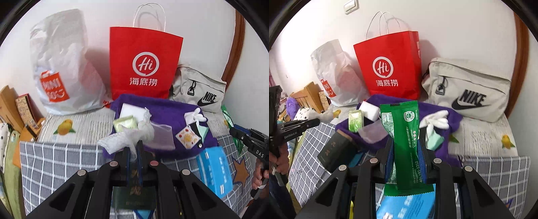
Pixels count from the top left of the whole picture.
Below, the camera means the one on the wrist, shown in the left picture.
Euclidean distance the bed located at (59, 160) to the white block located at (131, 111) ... 24.7 cm
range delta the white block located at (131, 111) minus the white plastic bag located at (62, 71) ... 10.4 cm
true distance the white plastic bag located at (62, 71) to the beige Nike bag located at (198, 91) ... 47.6 cm
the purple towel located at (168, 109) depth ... 38.5 cm
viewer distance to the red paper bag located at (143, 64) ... 29.4 cm
